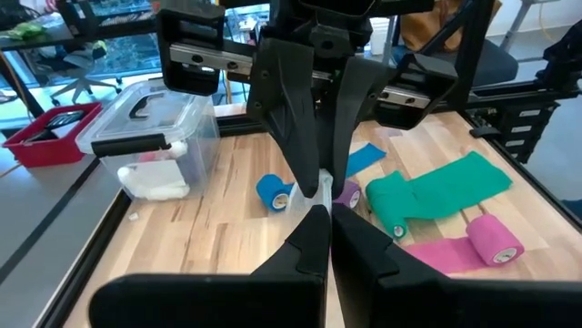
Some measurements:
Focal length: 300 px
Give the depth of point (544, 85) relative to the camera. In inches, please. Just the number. 28.7
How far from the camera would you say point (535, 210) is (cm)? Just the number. 46.2
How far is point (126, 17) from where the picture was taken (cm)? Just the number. 198.4
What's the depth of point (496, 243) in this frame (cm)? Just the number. 37.7
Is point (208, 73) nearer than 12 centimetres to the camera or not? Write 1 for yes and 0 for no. 0
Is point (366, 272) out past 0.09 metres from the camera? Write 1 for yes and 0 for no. 0
